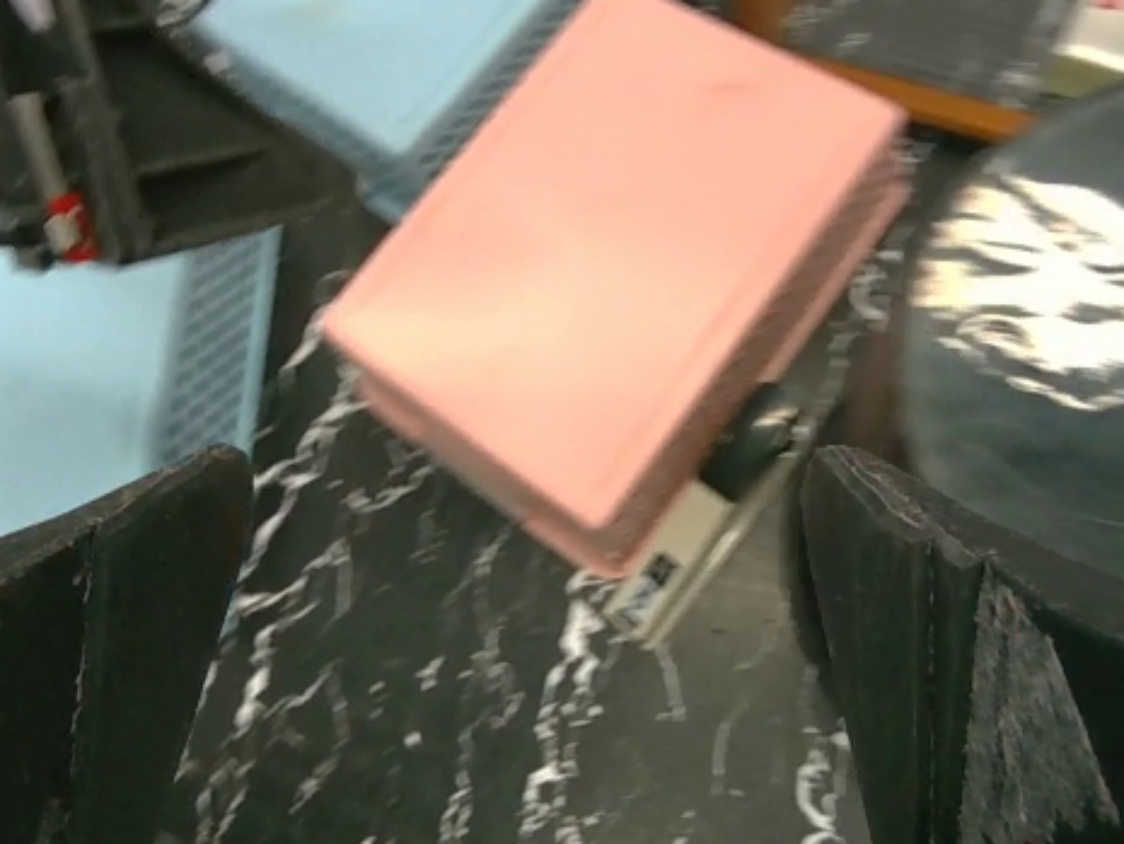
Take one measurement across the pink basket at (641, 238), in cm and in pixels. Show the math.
True size ≈ 20.8 cm
Edges: (475, 142), (781, 371)
Size in pixels = √((781 − 475)² + (371 − 142)²) = 382 px
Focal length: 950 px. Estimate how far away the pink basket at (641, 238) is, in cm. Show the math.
Depth = focal length × true size / size in pixels = 950 × 20.8 / 382 = 51.7 cm
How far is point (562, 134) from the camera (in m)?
0.52
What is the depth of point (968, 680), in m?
0.09
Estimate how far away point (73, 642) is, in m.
0.09
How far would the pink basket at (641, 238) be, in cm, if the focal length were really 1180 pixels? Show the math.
Depth = focal length × true size / size in pixels = 1180 × 20.8 / 382 = 64.3 cm
